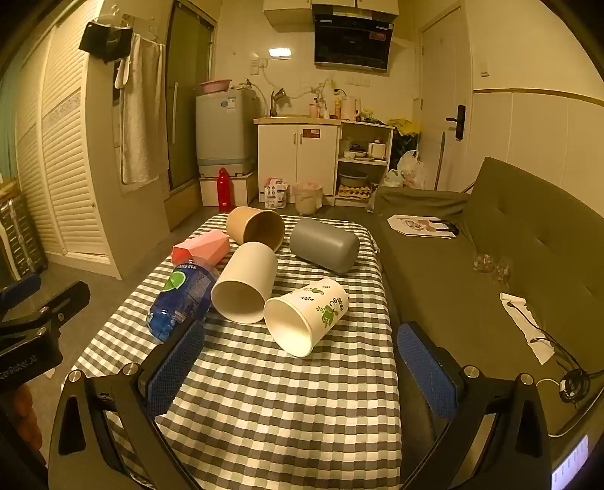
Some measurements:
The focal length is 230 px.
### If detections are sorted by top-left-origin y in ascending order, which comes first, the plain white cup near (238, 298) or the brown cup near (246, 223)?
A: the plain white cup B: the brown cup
B

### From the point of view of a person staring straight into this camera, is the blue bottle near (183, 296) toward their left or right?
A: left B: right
B

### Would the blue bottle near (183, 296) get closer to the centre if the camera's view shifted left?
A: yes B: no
A

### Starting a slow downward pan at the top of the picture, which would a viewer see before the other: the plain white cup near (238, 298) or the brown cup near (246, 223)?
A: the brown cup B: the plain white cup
A

